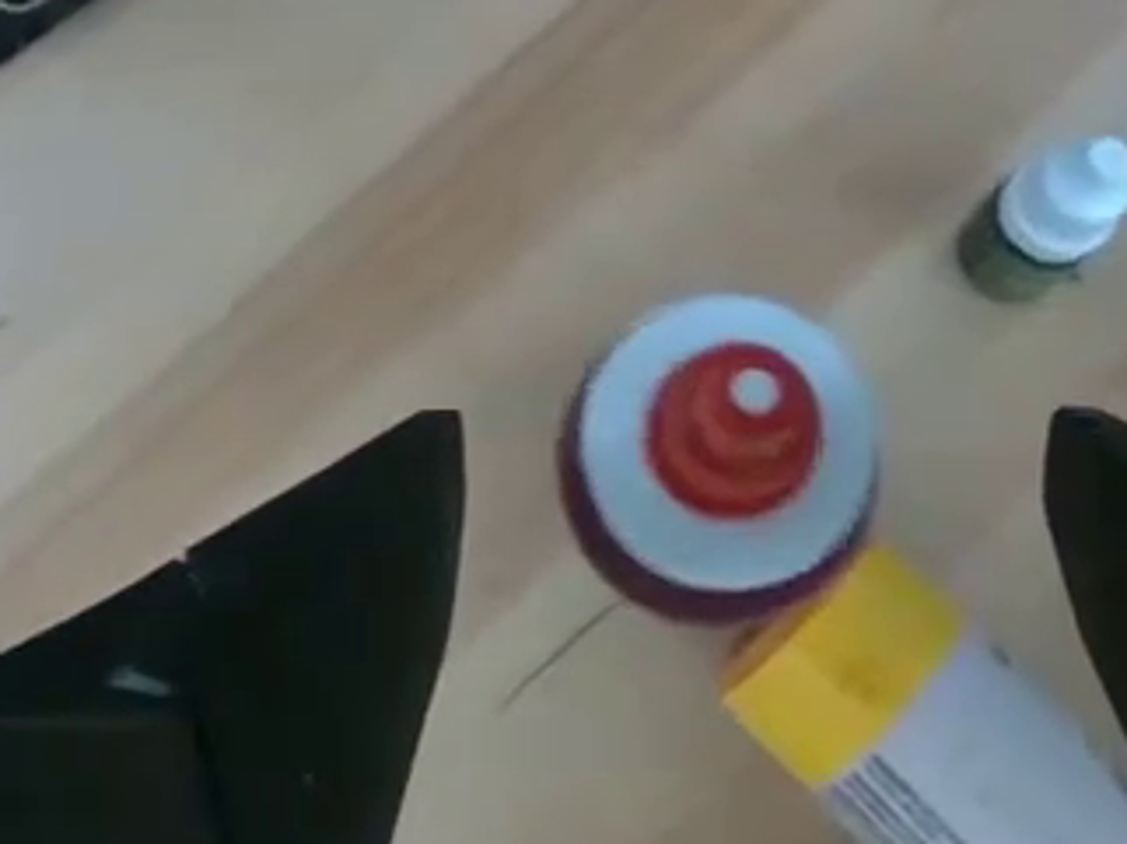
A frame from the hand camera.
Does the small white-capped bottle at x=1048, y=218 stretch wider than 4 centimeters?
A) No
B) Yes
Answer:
A) No
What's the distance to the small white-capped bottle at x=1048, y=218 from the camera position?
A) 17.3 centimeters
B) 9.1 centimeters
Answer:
A) 17.3 centimeters
